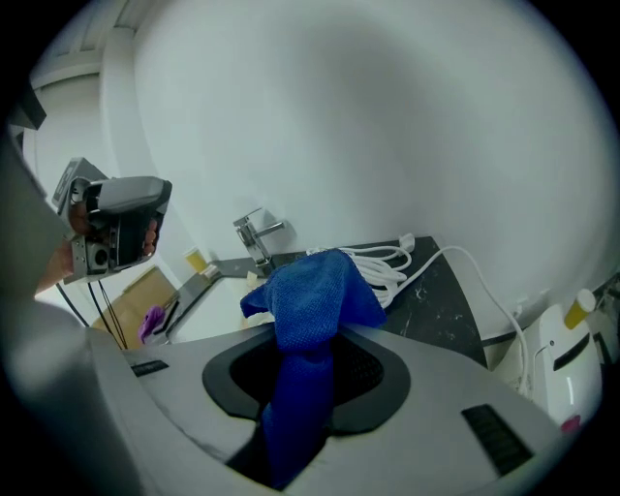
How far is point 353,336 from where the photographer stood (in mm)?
76

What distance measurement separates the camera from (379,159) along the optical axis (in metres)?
0.30

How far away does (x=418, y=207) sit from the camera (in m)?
0.32

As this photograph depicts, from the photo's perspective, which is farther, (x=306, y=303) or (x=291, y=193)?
(x=291, y=193)

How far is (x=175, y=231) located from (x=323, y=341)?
40.72 inches

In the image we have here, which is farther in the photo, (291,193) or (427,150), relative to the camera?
(291,193)

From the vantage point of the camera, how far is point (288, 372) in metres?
0.07

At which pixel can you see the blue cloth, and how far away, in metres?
(315, 292), 0.090 metres

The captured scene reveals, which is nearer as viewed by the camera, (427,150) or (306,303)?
(306,303)

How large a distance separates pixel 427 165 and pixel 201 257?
2.972ft

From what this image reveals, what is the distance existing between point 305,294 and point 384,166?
0.36 metres

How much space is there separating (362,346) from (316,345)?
0.089 ft

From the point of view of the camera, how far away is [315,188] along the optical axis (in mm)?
385

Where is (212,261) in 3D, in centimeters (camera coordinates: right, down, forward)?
(-53.0, 6.0, 70.7)

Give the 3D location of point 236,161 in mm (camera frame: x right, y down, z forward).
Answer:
(-248, -298, 419)

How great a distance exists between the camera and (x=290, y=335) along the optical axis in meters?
0.08

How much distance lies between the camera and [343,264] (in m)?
0.10

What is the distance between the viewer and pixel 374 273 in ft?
0.86
